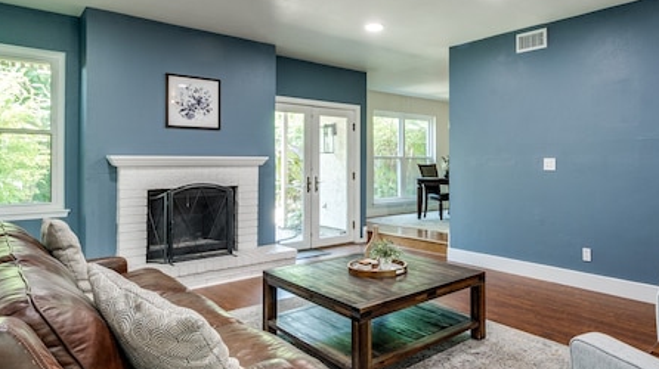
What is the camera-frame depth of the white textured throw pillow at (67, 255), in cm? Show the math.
Edge pixels: (40, 228), (92, 291)
True span parallel to the image plane: about 38.9 cm
Apparent span = sqrt((92 - 40)^2 + (291 - 228)^2) = 82 px
Focal length: about 440 px
Depth = focal length * true span / apparent span = 440 * 38.9 / 82 = 208.7 cm
